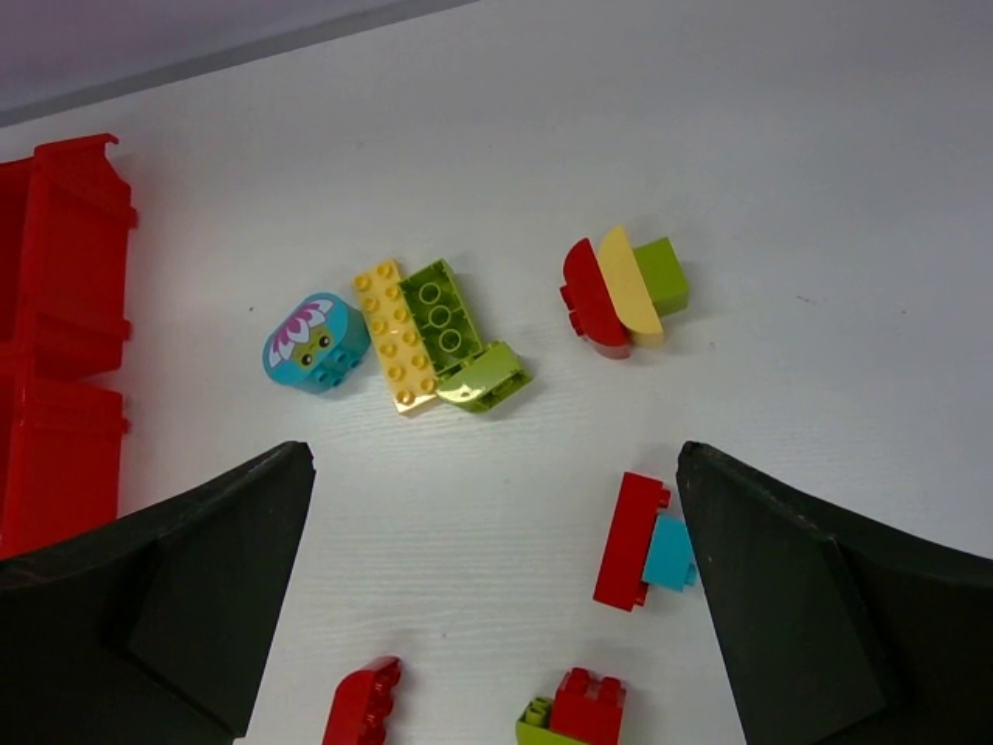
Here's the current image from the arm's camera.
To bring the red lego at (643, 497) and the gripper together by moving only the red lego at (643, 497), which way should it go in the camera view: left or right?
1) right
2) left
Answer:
2)
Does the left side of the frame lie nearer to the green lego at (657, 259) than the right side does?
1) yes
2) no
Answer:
2)
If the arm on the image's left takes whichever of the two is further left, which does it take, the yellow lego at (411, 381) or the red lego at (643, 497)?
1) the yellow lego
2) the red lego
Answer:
1)
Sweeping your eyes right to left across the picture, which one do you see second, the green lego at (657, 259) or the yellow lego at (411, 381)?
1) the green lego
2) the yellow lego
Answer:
2)
